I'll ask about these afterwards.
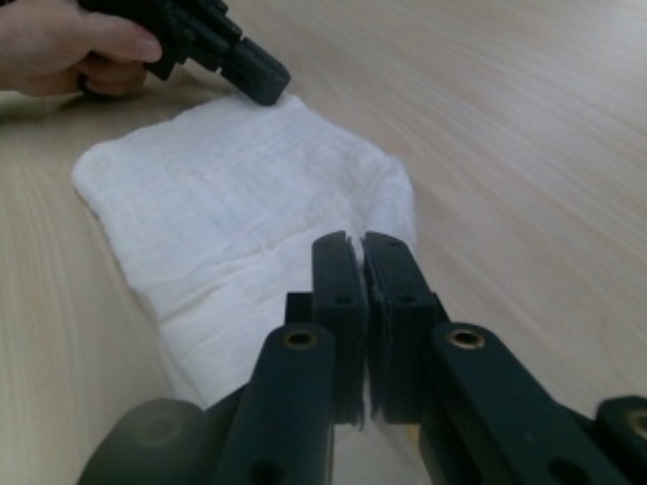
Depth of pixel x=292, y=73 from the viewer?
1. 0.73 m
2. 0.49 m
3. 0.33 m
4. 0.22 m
3
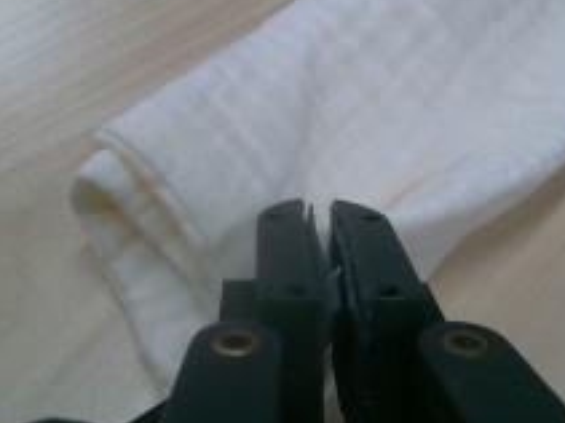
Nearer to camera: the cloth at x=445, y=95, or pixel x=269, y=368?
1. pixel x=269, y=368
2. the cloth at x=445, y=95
1
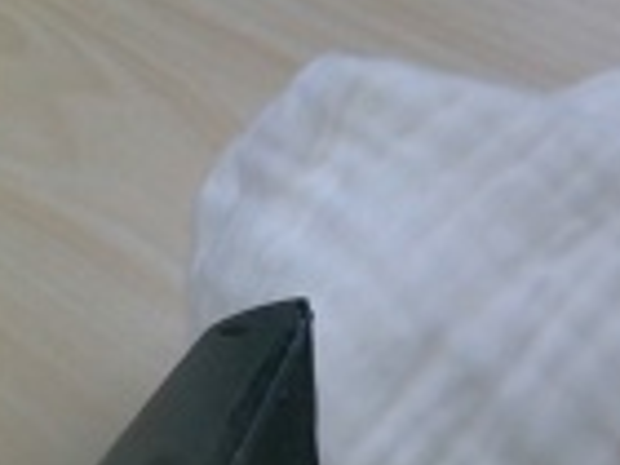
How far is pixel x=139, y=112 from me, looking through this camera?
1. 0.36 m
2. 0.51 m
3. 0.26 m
3
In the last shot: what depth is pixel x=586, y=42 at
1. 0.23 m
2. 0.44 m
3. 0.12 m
1
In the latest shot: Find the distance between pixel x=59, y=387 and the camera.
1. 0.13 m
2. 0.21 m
2
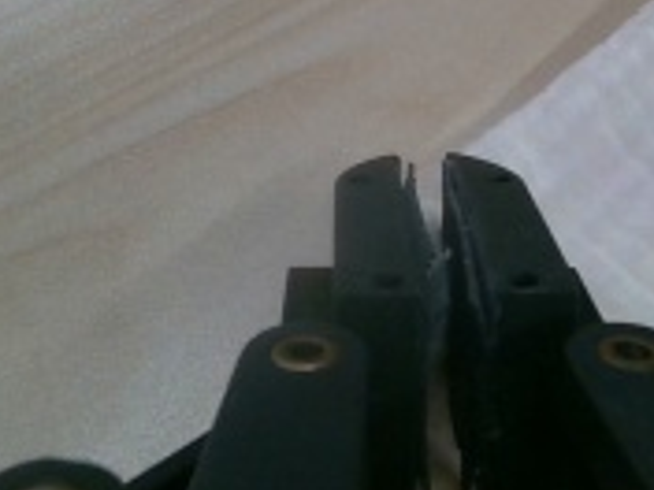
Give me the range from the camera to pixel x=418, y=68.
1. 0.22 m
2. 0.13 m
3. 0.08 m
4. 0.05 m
2
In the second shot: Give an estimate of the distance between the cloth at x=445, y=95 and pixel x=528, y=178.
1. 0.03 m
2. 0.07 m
1
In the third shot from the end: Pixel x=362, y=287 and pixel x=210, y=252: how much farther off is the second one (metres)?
0.02 m.
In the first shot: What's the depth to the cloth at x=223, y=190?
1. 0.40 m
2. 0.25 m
2
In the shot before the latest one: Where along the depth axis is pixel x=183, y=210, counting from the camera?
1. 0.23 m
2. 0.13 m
1
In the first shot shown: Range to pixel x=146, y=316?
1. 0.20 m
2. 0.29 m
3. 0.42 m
1
